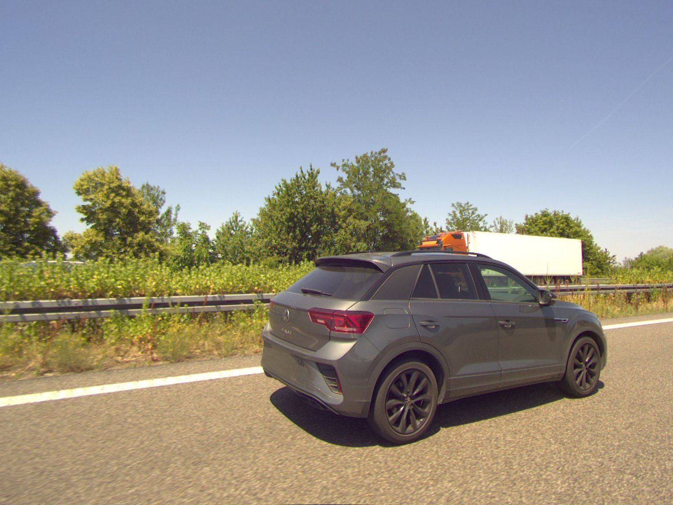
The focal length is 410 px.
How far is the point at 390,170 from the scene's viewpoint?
42999mm

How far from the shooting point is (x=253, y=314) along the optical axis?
2788 mm

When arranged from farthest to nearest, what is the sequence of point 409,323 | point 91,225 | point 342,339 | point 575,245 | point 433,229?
1. point 433,229
2. point 575,245
3. point 91,225
4. point 409,323
5. point 342,339

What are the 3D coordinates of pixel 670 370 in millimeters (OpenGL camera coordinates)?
(4599, -1557, -5774)

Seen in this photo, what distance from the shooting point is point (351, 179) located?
40.6 m

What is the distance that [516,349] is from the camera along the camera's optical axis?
22.7 feet

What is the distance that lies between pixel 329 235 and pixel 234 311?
33249 mm

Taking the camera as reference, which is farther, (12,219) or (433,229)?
(433,229)

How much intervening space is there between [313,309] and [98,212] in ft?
96.4

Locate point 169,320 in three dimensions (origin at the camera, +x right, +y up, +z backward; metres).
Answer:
(-1.01, -0.40, -2.49)

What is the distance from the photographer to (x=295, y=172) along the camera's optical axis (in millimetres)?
34395

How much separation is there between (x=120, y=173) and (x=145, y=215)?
326 centimetres

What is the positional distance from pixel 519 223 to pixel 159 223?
46642 millimetres

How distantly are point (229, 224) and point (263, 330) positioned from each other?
108 feet

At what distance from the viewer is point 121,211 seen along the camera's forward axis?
28357 mm

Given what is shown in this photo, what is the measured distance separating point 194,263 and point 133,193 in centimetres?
666

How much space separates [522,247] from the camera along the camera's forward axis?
104 feet

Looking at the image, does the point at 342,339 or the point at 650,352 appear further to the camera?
the point at 650,352

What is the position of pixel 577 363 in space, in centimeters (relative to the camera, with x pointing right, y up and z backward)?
(349, -155, -605)

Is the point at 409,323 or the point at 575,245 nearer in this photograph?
the point at 409,323

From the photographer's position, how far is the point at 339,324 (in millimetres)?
3089

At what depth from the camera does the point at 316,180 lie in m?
37.6

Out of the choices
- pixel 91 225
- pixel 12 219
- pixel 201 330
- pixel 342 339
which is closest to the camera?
pixel 201 330
